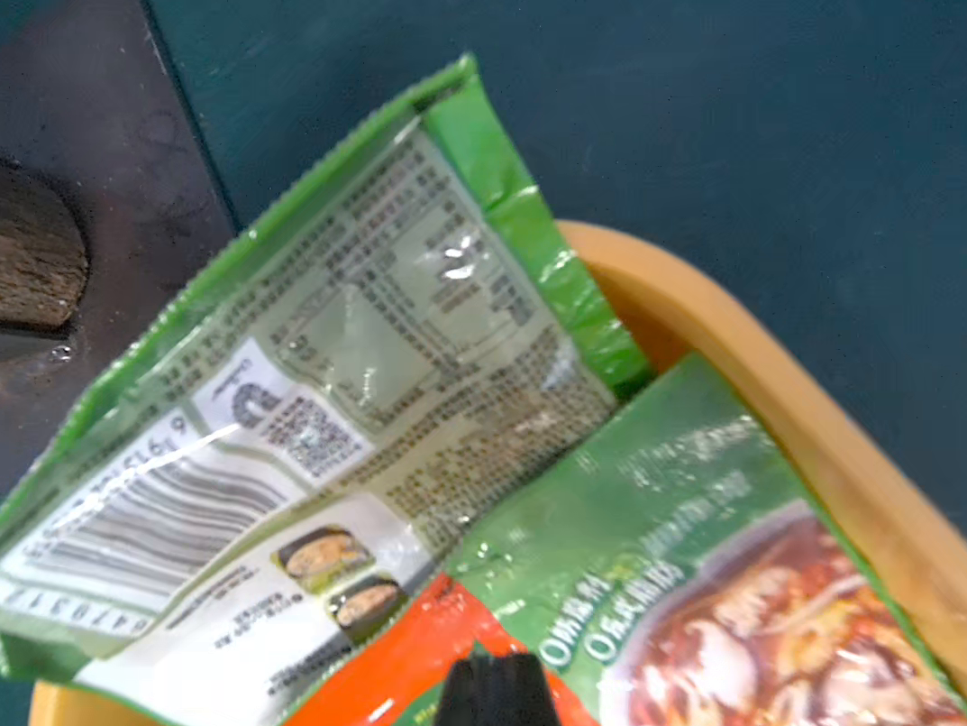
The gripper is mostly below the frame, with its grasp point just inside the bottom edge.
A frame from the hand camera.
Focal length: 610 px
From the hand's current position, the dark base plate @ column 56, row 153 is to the left.
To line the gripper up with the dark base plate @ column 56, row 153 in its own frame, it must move 53 millimetres up.
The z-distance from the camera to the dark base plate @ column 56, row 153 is 204 millimetres.
